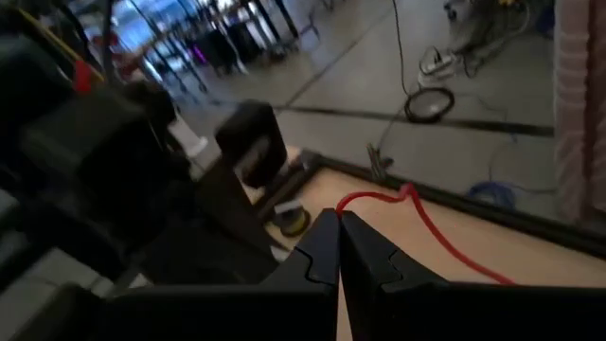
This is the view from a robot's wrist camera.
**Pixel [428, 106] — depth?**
approx. 186.0 cm

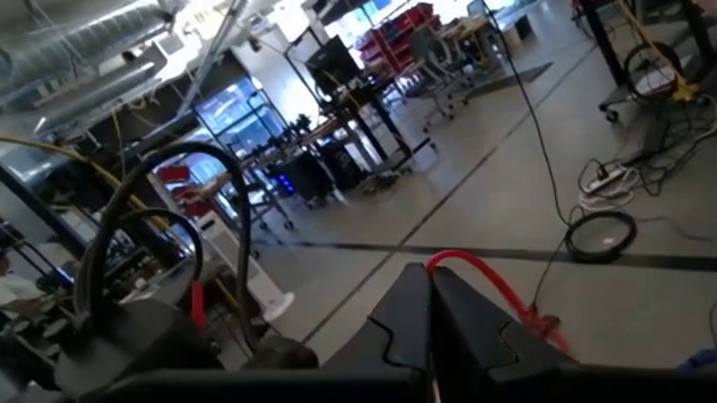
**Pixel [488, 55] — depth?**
approx. 502.0 cm

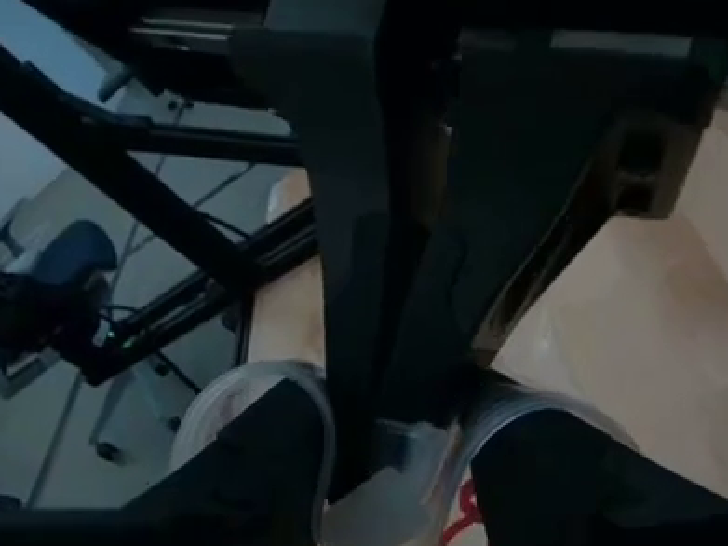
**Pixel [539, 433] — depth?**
approx. 7.6 cm

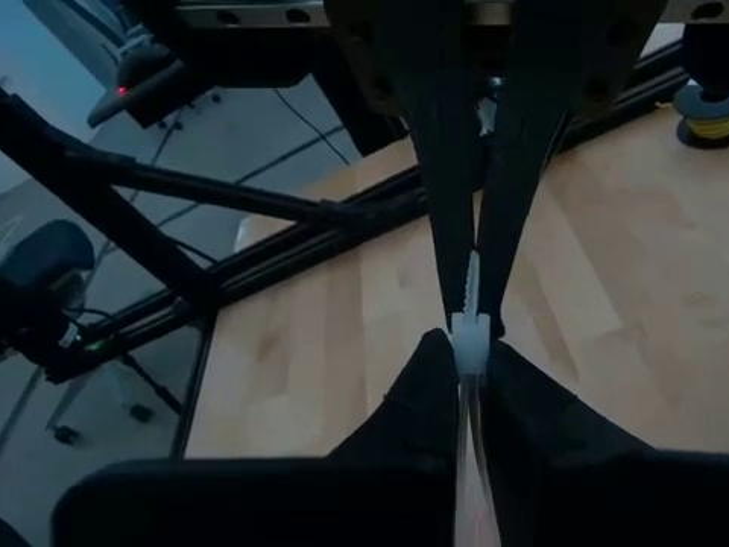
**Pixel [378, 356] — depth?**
approx. 44.9 cm

